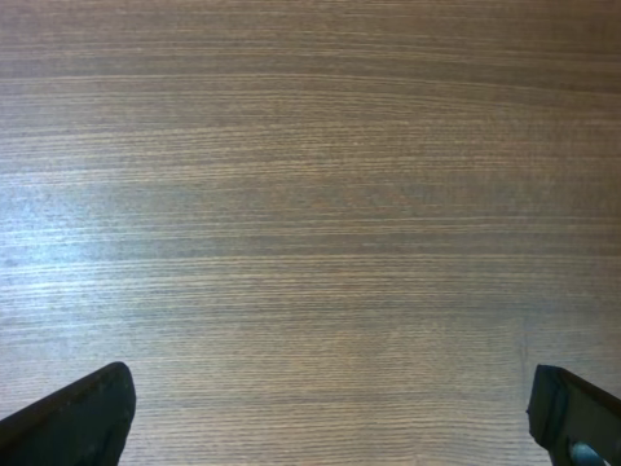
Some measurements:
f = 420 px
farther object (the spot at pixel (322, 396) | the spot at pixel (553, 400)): the spot at pixel (322, 396)
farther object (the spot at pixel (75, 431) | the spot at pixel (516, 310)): the spot at pixel (516, 310)
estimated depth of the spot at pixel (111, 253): 11.8 inches
